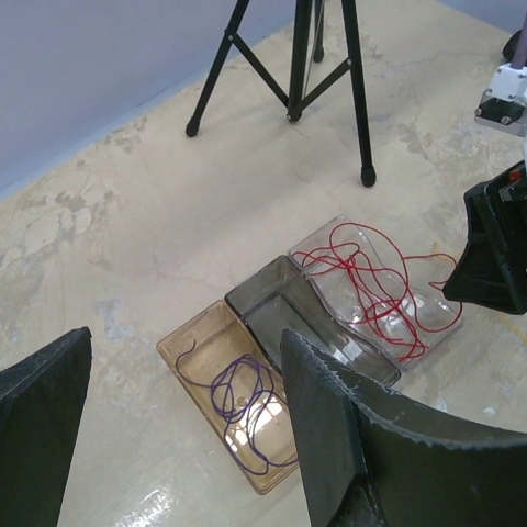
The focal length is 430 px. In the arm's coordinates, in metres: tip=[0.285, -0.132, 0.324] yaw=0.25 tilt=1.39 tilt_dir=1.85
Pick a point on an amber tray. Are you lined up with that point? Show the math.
Amber tray: at (219, 339)
Going straight down, the gripper lands at: (236, 458)
Error right in the image ≈ -0.014 m
Error up in the image ≈ 0.121 m
Image right, in the arm's axes = (cos(yaw), sin(yaw)) = (cos(0.25), sin(0.25)) = (0.969, 0.247)
Image up, in the arm's axes = (-sin(yaw), cos(yaw)) = (-0.247, 0.969)
Move = error right * image right + error up * image up = -0.014 * (0.969, 0.247) + 0.121 * (-0.247, 0.969) = (-0.043, 0.114) m
Goal = tip + move = (0.285, -0.132) + (-0.043, 0.114) = (0.242, -0.018) m
Distance to move = sqrt((-0.043)^2 + 0.114^2) = 0.122 m
Lined up (within 0.02 m)? 0.122 >= 0.02, so no
